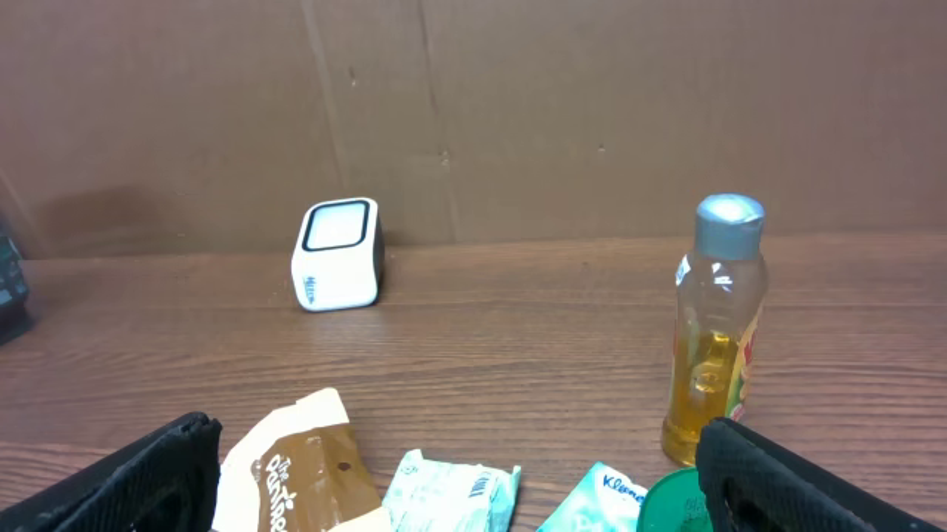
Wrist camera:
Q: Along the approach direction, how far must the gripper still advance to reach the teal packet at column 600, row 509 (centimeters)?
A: 10.0 cm
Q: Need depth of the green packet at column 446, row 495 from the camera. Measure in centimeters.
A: 27.2 cm
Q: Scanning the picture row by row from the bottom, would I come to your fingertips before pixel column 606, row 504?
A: no
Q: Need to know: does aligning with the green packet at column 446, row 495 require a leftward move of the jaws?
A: yes
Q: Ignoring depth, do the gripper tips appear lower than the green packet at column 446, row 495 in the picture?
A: no
